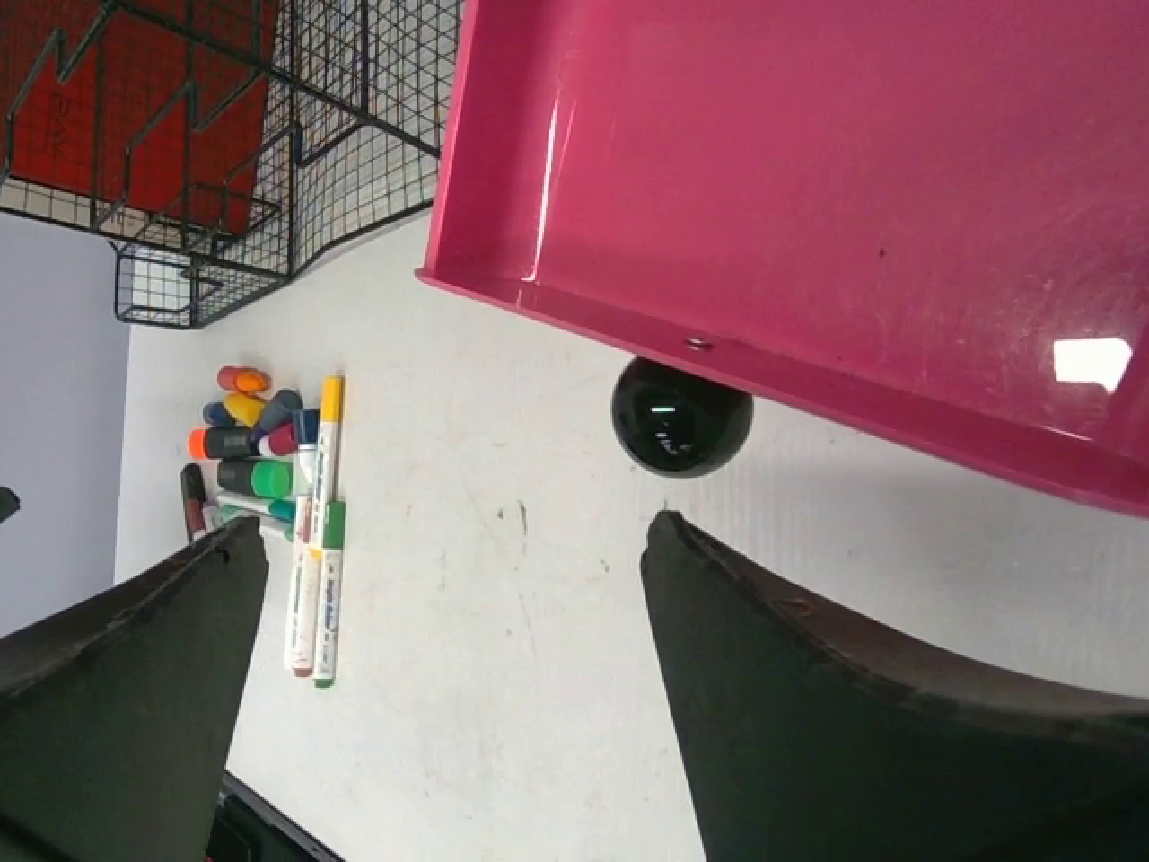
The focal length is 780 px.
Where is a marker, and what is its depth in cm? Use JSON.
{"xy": [329, 555], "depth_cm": 51.0}
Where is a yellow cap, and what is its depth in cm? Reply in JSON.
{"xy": [329, 408], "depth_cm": 51.7}
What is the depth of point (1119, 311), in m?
0.13
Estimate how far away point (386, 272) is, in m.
0.49
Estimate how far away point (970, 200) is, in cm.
14.5
